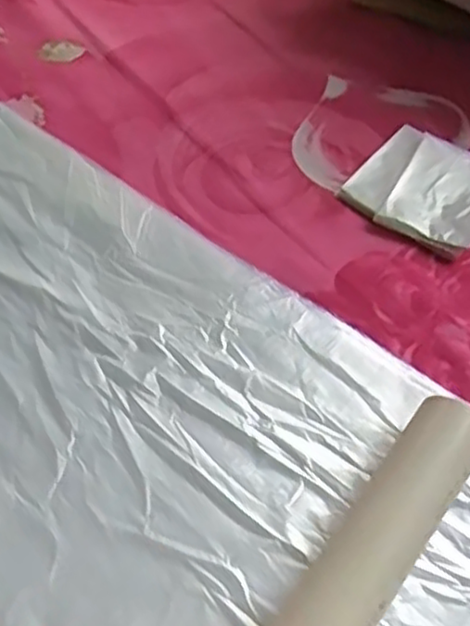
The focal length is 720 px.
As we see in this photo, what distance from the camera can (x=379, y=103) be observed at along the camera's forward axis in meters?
0.565

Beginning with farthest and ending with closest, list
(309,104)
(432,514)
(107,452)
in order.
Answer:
1. (309,104)
2. (107,452)
3. (432,514)

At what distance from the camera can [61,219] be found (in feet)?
1.601

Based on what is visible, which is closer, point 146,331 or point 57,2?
point 146,331

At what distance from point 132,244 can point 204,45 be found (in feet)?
0.657

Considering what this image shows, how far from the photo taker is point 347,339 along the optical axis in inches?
17.82

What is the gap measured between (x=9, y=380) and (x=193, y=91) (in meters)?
0.275

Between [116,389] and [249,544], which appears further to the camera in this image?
[116,389]

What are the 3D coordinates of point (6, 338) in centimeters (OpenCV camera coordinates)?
(-14.3, 1.6, 44.0)

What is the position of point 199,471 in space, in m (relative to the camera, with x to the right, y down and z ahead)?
(-0.020, 0.090, 0.401)

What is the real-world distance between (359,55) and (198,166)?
17.3cm

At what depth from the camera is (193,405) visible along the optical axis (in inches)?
16.68

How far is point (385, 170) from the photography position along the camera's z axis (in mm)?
520

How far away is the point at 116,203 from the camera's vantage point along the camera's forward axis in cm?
49.8

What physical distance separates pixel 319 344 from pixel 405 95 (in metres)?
0.236

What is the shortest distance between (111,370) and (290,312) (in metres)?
0.117

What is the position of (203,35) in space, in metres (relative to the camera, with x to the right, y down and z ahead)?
(-0.027, -0.222, 0.592)

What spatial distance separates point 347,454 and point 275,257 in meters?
0.146

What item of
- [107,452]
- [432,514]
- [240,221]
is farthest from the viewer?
[240,221]

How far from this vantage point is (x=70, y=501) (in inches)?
15.25

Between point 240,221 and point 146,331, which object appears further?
point 240,221

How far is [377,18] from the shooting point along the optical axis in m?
0.633

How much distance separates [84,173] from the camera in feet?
1.677
